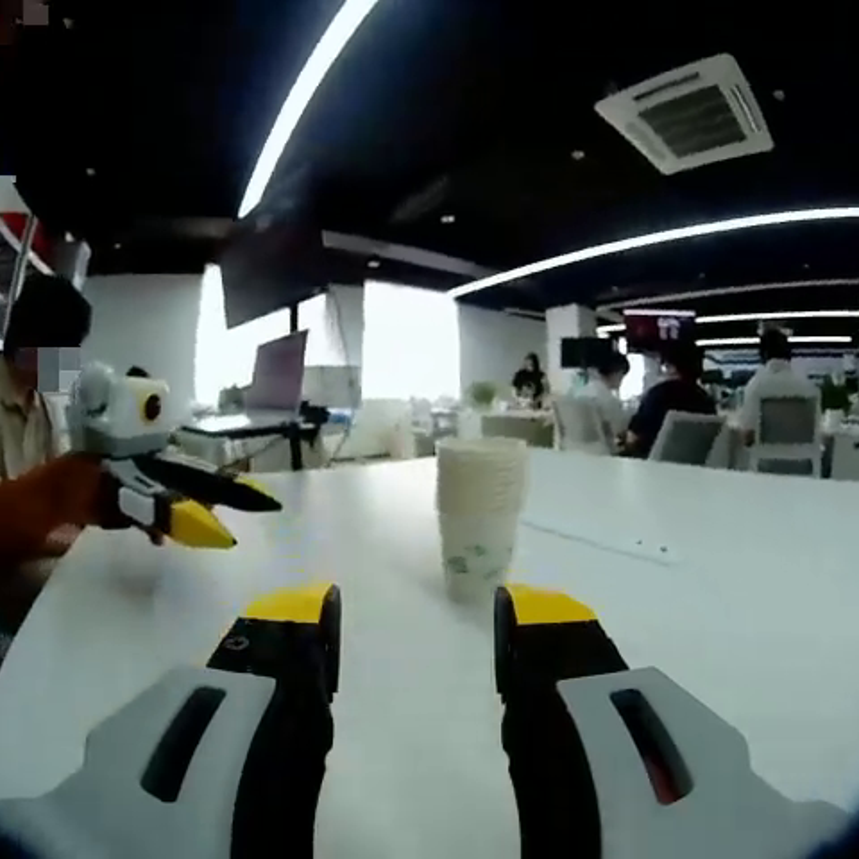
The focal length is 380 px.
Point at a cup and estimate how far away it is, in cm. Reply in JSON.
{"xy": [484, 473], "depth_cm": 26.9}
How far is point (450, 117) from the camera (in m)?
2.017
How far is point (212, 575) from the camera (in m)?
0.314
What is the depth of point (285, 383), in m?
1.005
